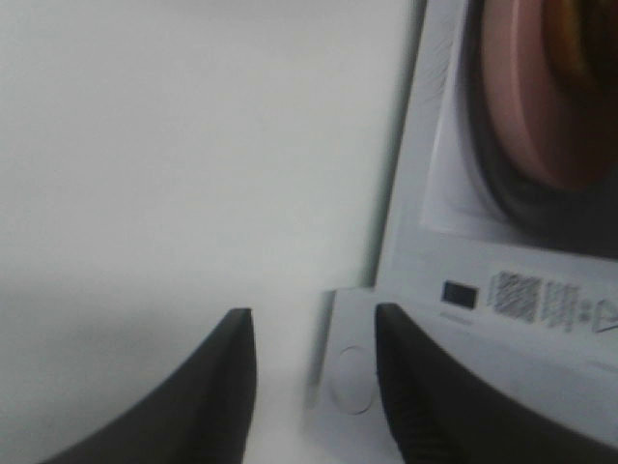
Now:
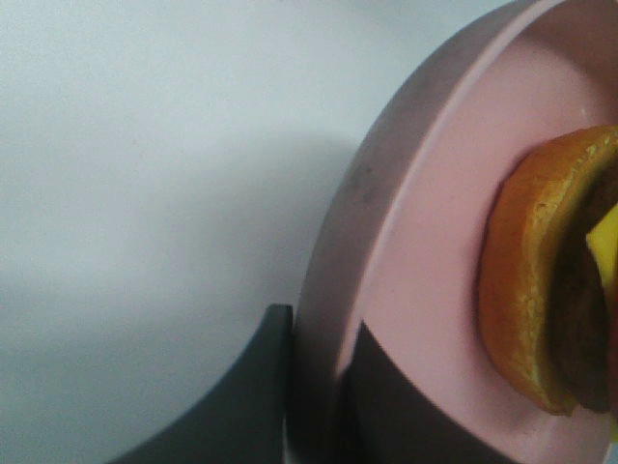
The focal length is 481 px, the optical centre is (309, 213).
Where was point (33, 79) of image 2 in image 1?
out of view
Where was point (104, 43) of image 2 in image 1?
out of view
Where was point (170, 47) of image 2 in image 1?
out of view
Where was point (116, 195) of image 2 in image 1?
out of view
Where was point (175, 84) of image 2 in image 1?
out of view
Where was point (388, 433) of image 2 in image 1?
on the gripper
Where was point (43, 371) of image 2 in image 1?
out of view
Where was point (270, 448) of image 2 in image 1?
on the gripper
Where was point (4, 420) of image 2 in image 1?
out of view
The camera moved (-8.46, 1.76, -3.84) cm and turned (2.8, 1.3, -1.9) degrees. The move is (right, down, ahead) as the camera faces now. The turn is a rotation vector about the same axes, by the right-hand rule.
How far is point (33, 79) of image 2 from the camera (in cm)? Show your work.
Match in image 1: out of view, so can't triangulate
Depth ≈ 19.1 cm
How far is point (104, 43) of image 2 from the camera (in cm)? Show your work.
Match in image 1: out of view, so can't triangulate
Depth ≈ 20.6 cm
